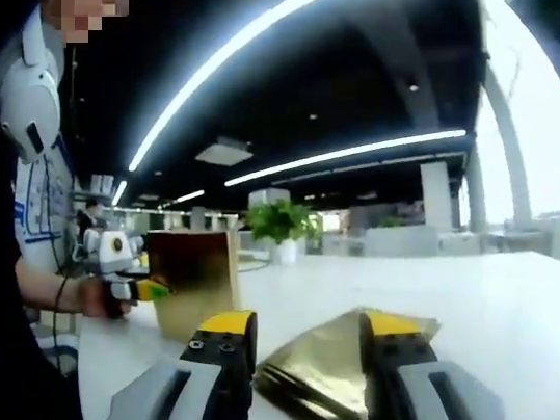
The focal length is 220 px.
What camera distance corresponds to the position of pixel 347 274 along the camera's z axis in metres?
0.708

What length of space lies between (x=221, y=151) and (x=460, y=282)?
14.384 feet

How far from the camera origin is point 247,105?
10.246 ft

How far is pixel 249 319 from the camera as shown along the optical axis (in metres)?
0.096

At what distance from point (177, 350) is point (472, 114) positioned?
190.37 inches

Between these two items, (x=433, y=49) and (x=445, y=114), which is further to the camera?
(x=445, y=114)

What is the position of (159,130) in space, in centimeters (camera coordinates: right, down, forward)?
(-205.0, -131.9, 312.7)

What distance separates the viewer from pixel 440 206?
15.361ft

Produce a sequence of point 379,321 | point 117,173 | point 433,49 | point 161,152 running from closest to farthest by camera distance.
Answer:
1. point 379,321
2. point 433,49
3. point 161,152
4. point 117,173

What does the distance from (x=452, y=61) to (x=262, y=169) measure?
4646 mm

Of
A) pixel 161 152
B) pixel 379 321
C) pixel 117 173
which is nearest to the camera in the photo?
pixel 379 321

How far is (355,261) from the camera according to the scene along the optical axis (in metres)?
1.013

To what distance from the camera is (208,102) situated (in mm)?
2967

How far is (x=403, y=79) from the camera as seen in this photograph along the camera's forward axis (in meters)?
2.181

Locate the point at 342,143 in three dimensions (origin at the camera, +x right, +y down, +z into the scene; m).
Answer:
(1.268, -1.377, 4.297)

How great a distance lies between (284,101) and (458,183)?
5.227m

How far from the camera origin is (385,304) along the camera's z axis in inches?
14.58

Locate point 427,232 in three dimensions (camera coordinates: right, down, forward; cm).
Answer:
(77.6, 11.7, 97.5)

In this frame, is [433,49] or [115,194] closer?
[433,49]

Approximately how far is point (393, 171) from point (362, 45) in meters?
4.235

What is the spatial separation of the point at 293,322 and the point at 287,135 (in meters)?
4.035

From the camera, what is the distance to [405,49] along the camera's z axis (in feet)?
5.484

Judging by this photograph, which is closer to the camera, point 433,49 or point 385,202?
point 433,49
